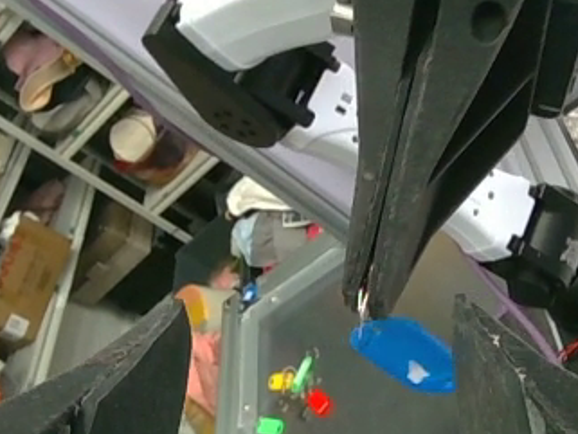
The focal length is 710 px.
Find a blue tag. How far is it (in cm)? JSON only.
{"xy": [398, 344], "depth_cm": 19.6}
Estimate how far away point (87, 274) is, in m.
2.876
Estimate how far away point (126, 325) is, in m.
3.085
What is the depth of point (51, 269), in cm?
240.0
